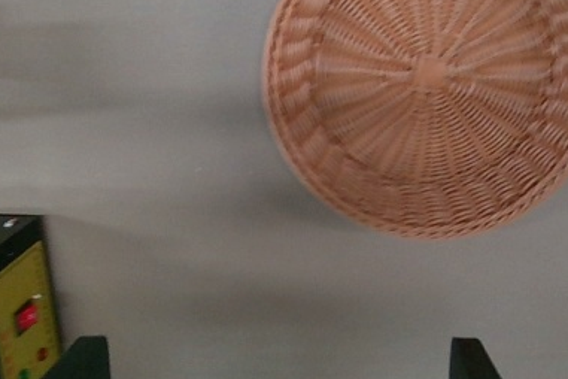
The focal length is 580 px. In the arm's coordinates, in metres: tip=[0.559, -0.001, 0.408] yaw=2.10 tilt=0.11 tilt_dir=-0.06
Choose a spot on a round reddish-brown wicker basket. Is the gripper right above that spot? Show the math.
Round reddish-brown wicker basket: pixel (437, 57)
Where the gripper would land: (338, 109)
Gap right in the picture ~ 0.090 m
Gap up in the picture ~ 0.048 m
Picture right, in the arm's axes = (cos(yaw), sin(yaw)) = (cos(2.10), sin(2.10)) = (-0.505, 0.863)
Picture up, in the arm's axes = (-sin(yaw), cos(yaw)) = (-0.863, -0.505)
Move = gap right * picture right + gap up * picture up = 0.090 * (-0.505, 0.863) + 0.048 * (-0.863, -0.505) = (-0.087, 0.053) m
Goal = tip + move = (0.559, -0.001) + (-0.087, 0.053) = (0.472, 0.052) m
Length of the move = sqrt((-0.087)**2 + 0.053**2) = 0.102 m
Lined up (within 0.02 m)? 0.102 >= 0.02, so no
